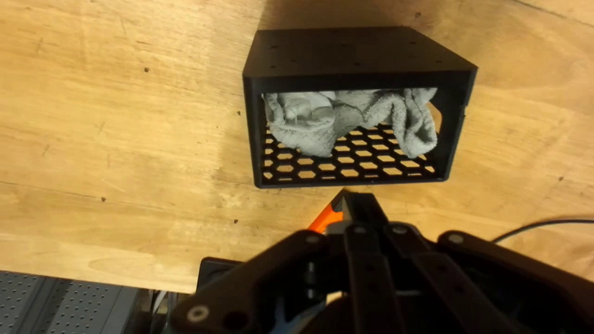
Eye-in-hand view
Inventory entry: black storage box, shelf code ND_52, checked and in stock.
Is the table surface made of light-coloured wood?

Yes, it is

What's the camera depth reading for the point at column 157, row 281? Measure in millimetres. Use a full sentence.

Looking through the camera, the point at column 157, row 281 is about 477 millimeters away.

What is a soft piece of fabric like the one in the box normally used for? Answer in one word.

Cleaning

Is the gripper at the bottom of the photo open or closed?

It looks closed

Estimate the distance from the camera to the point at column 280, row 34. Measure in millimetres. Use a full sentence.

Looking through the camera, the point at column 280, row 34 is about 286 millimeters away.

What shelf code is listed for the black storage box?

The shelf code listed is ND_52.

